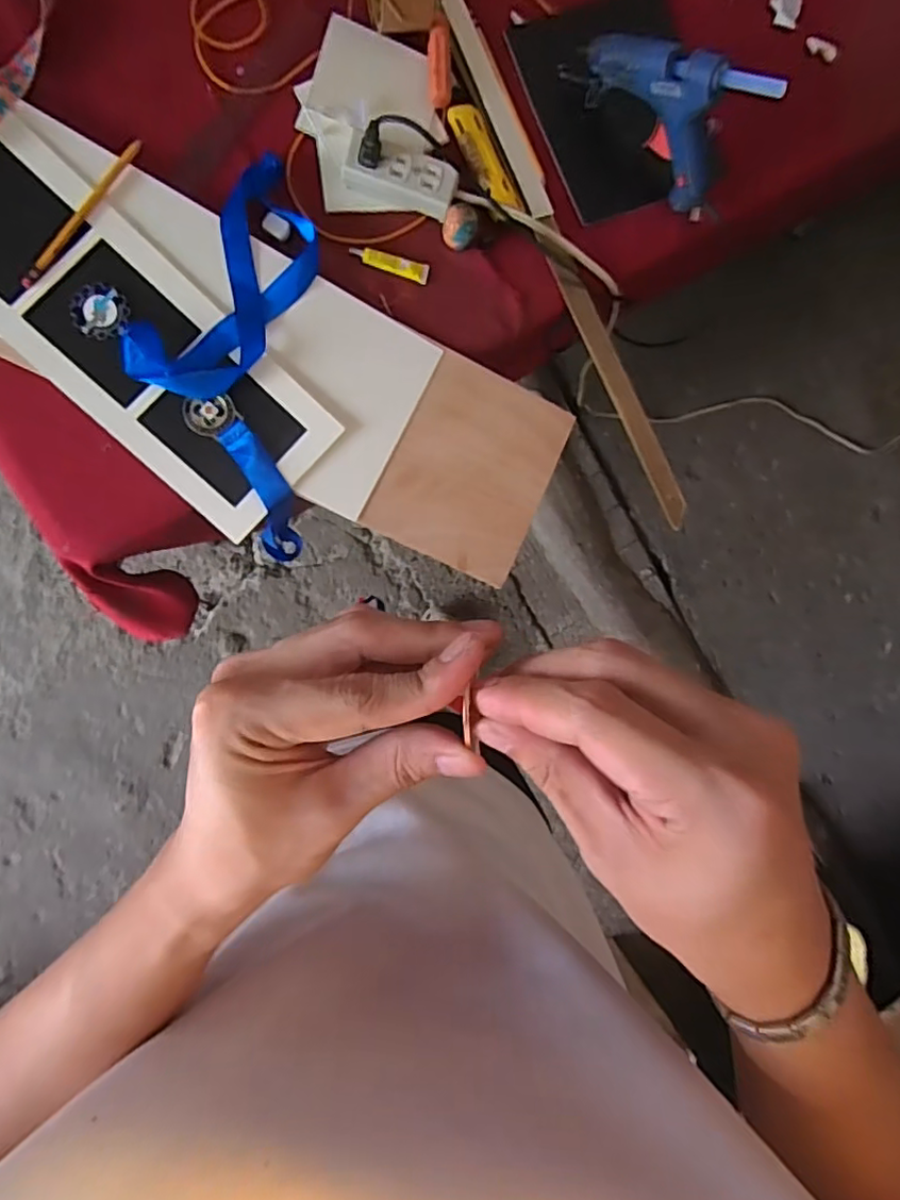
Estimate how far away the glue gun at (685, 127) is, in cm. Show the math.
Opposite edges: (558, 68), (710, 178)
True size ≈ 17.6 cm
Size in pixels = √((710 − 558)² + (178 − 68)²) = 188 px
Focal length ≈ 630 px
Depth = focal length × true size ÷ size in pixels = 630 × 17.6 ÷ 188 = 59.0 cm
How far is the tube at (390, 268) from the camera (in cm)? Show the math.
Opposite edges: (349, 251), (429, 275)
True size ≈ 8.4 cm
Size in pixels = √((429 − 349)² + (275 − 251)²) = 84 px
Depth = focal length × true size ÷ size in pixels = 630 × 8.4 ÷ 84 = 63.0 cm
